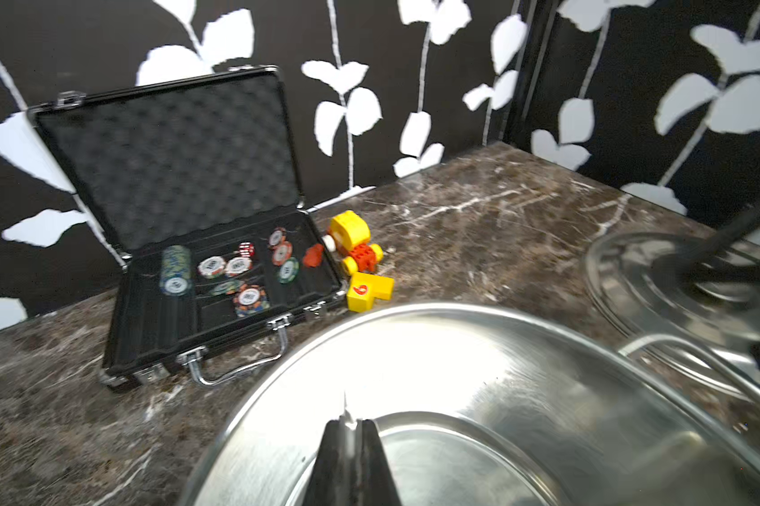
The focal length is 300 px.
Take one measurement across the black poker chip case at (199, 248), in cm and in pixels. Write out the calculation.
Actual size ≈ 32.1 cm
Edges: (155, 84), (227, 349)
Size in pixels = √((227 − 155)² + (349 − 84)²) = 275 px
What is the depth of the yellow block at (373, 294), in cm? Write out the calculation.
Actual size ≈ 6.1 cm
Edges: (348, 290), (390, 297)
Size in pixels = √((390 − 348)² + (297 − 290)²) = 43 px
Depth = focal length × actual size ÷ size in pixels = 300 × 6.1 ÷ 43 = 42.6 cm
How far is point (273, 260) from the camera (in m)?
0.469
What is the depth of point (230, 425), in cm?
15.8
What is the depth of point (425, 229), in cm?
53.0
